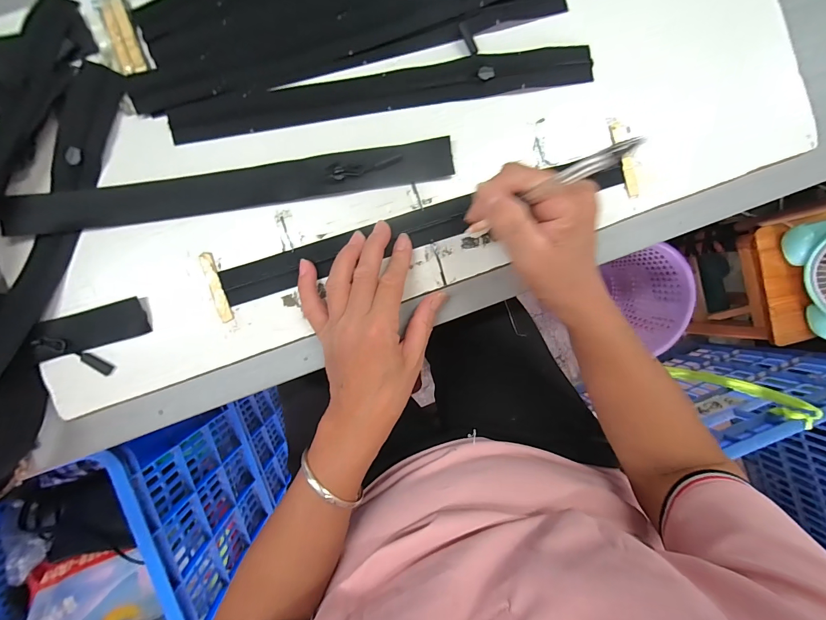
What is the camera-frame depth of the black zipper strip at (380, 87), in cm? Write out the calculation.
Opposite edges: (170, 124), (591, 61)
True size across the view ≈ 35.5 cm
Apparent size = √((591 − 170)² + (124 − 61)²) = 426 px
Focal length ≈ 350 px
Depth = focal length × true size / apparent size = 350 × 35.5 / 426 = 29.2 cm
